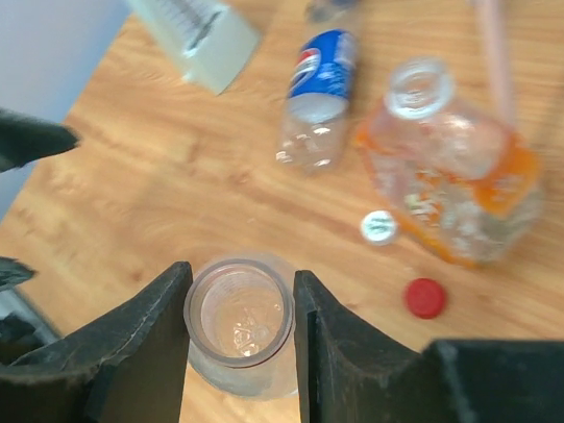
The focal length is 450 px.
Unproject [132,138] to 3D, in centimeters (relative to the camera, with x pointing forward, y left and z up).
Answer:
(62.9, 21.3, 10.4)

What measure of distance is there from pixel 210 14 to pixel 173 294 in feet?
1.607

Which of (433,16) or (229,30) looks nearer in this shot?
(433,16)

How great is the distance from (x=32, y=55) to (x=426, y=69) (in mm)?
684

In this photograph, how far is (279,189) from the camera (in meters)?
0.476

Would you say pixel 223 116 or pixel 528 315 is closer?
pixel 528 315

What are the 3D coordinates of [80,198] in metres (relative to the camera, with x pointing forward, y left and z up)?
(0.632, 0.291, 0.019)

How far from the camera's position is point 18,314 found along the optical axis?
1.882 ft

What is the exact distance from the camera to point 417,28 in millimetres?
475

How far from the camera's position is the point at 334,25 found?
49.7 centimetres

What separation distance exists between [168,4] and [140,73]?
206 millimetres

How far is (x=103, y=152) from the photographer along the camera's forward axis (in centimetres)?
64.9

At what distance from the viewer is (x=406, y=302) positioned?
36.8 cm

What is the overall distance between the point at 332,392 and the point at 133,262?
0.506m

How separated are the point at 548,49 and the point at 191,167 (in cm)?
38.6

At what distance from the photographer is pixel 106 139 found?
25.87 inches

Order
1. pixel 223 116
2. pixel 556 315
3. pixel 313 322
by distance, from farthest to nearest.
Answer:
pixel 223 116
pixel 556 315
pixel 313 322

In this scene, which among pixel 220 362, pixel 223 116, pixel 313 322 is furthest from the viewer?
pixel 223 116

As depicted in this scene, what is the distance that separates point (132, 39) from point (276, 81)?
33.2cm

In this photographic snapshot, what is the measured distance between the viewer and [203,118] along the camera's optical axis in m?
0.576

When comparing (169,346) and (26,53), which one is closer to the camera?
(169,346)

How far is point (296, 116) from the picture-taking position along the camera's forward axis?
438mm

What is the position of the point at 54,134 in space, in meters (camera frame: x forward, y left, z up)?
(0.259, 0.135, 0.045)
